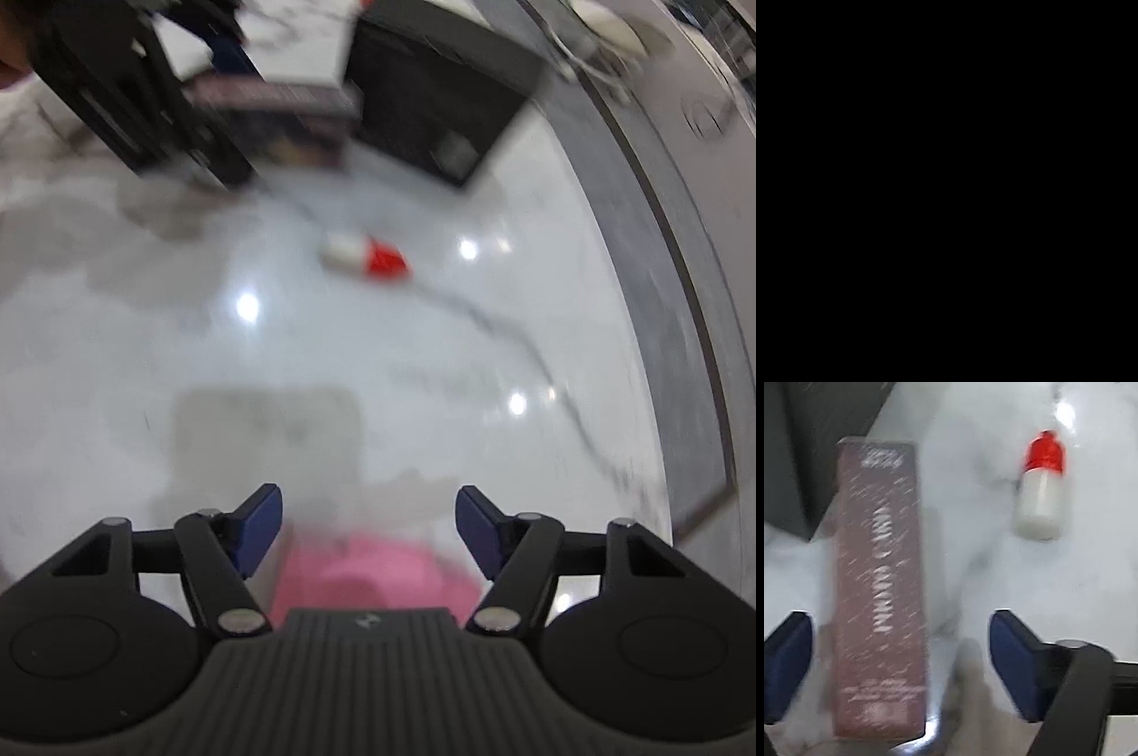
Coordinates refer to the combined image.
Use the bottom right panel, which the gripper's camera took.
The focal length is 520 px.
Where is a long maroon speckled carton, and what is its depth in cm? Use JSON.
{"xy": [878, 593], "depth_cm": 13.5}
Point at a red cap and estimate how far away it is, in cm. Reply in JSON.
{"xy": [1045, 454], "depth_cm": 21.2}
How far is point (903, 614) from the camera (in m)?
0.133
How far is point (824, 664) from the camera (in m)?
0.178
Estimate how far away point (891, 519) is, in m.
0.146
